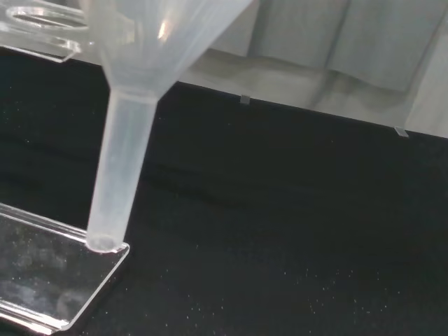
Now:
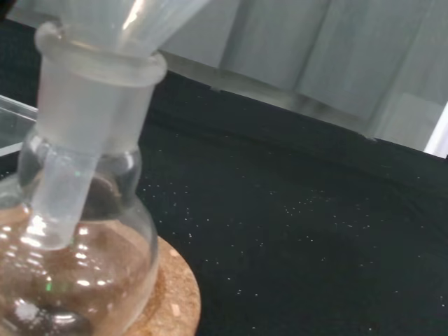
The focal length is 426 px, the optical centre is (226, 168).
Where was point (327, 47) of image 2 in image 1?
[357, 21]
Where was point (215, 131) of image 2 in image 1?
[250, 186]
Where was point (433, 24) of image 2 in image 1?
out of view
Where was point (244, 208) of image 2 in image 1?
[280, 310]
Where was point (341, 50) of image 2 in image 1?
[372, 23]
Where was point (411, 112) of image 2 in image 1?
out of view
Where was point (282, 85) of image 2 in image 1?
[312, 63]
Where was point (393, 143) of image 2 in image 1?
[426, 136]
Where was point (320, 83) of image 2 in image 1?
[352, 58]
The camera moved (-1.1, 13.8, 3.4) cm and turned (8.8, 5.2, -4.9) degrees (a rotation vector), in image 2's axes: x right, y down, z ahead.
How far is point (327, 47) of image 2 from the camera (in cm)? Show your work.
Match in image 1: (357, 21)
Lens distortion: small
With the camera's turn undone = (357, 21) rotated by (-8.8, -5.2, 4.9) degrees = (320, 103)
Parallax in y = 103 - 47 = 56 px
Pixels from centre = 103 - 168 = -65 px
Depth = (focal length · move down - pixels from centre · move ahead) / parallax = (426 · 13.8 - (-65) · 3.4) / 56 = (5878.8 - (-221)) / 56 = 6099.8 / 56 = 108.9 cm
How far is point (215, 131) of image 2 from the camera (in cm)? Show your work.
Match in image 1: (250, 186)
Lens distortion: small
With the camera's turn undone = (250, 186) rotated by (-8.8, -5.2, 4.9) degrees = (207, 253)
Parallax in y = 253 - 131 = 122 px
Pixels from centre = 253 - 168 = 85 px
Depth = (focal length · move down - pixels from centre · move ahead) / parallax = (426 · 13.8 - 85 · 3.4) / 122 = (5878.8 - 289) / 122 = 5589.8 / 122 = 45.8 cm
